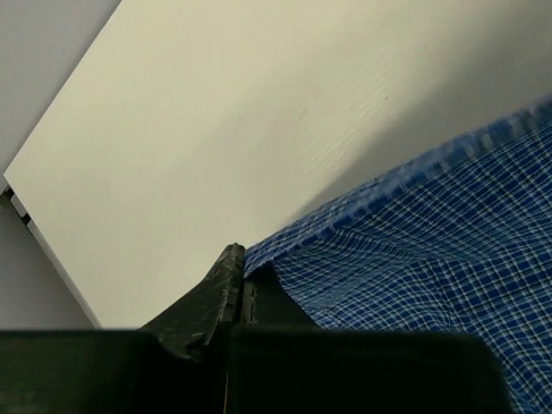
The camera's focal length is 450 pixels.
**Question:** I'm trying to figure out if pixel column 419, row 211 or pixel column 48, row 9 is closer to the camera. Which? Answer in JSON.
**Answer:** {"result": "pixel column 419, row 211"}

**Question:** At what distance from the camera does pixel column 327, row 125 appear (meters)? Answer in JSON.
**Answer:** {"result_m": 0.254}

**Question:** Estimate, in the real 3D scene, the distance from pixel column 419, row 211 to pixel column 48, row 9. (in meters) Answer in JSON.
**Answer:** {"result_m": 0.254}

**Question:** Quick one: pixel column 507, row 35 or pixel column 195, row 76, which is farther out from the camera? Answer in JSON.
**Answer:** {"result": "pixel column 195, row 76"}

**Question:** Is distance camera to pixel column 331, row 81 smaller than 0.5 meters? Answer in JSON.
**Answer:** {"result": true}

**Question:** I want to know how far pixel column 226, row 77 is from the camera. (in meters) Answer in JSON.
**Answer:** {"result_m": 0.275}

